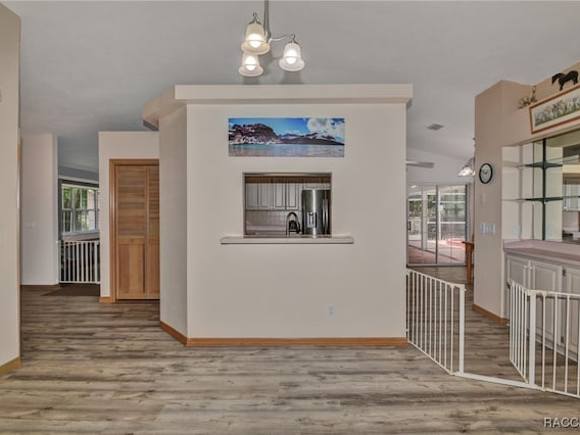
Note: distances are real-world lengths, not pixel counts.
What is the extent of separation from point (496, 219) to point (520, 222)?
0.26 m

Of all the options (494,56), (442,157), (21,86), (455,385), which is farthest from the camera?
(442,157)

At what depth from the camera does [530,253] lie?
12.5 ft

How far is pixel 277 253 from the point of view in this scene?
11.8 feet

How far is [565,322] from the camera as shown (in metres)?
3.33

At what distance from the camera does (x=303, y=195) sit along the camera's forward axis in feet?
15.2

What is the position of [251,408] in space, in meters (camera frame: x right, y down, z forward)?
(-0.28, 1.40, 2.49)

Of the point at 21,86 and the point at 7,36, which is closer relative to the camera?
the point at 7,36

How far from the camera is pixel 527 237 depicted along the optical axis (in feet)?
14.1

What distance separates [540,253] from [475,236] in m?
1.15

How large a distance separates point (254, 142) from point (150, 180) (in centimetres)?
258

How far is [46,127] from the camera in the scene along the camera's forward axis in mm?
6067

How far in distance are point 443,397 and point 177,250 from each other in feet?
9.65

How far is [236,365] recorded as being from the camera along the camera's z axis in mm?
3176

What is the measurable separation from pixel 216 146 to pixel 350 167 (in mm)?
1433

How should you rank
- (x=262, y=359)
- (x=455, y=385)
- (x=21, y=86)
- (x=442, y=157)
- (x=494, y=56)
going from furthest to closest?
(x=442, y=157)
(x=21, y=86)
(x=494, y=56)
(x=262, y=359)
(x=455, y=385)

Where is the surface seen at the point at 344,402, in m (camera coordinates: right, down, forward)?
(0.41, 1.39, 2.56)

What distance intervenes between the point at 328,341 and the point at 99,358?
2277 millimetres

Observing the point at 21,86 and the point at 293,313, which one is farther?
the point at 21,86

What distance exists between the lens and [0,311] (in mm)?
3007

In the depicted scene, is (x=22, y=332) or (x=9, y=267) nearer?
(x=9, y=267)

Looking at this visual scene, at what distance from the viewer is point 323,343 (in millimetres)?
3589

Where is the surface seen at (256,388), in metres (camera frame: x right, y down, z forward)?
(-0.27, 1.38, 2.76)
